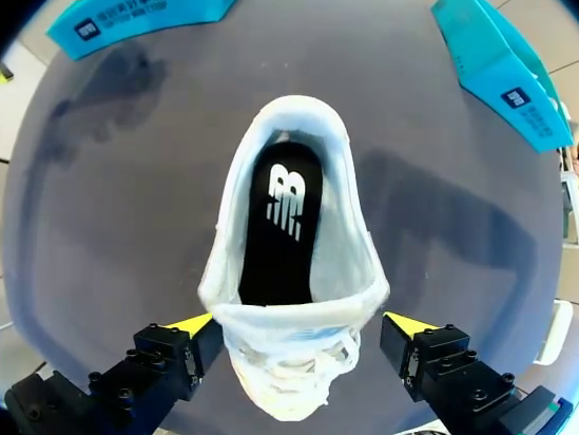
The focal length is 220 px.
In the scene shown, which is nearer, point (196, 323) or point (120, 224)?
point (196, 323)

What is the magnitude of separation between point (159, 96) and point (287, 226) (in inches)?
9.06

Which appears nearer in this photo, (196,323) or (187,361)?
(187,361)

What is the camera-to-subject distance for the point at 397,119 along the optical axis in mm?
236

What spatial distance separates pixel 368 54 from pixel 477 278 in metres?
0.37

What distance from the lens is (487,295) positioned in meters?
0.24

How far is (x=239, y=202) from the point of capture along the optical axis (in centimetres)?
14.7

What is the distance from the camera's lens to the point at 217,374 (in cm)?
20.4

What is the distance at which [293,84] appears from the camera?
227 millimetres

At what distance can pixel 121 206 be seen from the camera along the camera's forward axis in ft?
0.67

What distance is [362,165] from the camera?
0.23 metres

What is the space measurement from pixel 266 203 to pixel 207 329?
0.370ft

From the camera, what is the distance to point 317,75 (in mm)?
230

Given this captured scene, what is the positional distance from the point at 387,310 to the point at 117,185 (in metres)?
0.35

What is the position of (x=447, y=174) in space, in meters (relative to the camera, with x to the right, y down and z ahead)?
(0.210, -0.062, 0.239)

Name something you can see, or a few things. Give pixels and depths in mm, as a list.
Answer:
- black insole [283,230]: 178 mm

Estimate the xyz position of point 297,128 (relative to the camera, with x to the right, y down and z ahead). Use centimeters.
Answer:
(0.4, -5.1, 11.9)

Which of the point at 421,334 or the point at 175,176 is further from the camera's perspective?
the point at 175,176
